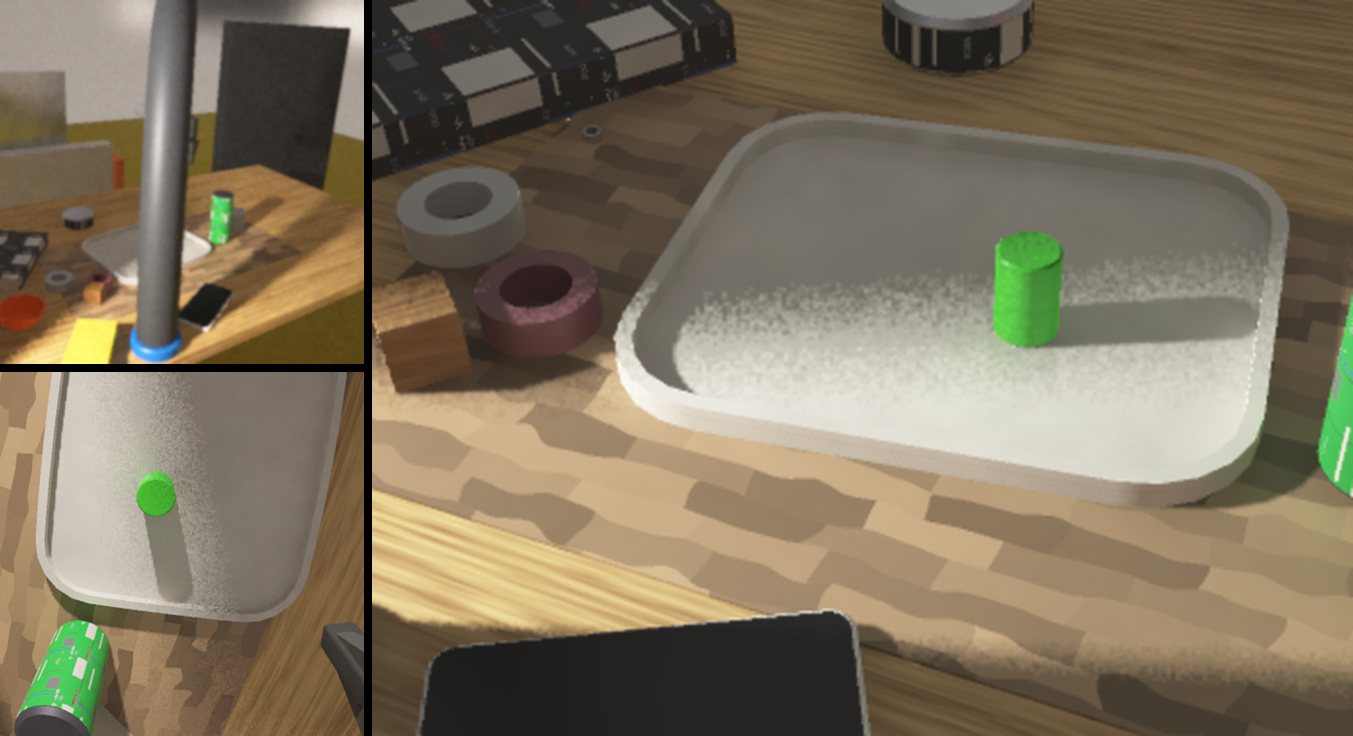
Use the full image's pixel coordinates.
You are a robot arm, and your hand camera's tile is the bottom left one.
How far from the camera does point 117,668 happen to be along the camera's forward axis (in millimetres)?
390

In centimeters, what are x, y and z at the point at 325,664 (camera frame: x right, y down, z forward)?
(14.6, 11.3, 40.4)

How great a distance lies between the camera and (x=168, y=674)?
394mm

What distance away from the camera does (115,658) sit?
15.22 inches

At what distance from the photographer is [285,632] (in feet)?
1.277

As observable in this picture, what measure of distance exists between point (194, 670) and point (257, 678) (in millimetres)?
65

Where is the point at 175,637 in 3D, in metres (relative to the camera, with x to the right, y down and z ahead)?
(-0.006, 0.076, 0.382)

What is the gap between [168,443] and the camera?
32.7 cm

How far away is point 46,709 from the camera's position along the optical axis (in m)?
0.248

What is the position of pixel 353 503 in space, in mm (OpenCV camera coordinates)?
(154, -44, 355)

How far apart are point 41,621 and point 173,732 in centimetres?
17.9

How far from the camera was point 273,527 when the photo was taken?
1.157 ft

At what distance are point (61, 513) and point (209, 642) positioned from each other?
0.176 metres

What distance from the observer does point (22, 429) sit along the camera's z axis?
1.049 feet

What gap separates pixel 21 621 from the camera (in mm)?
371
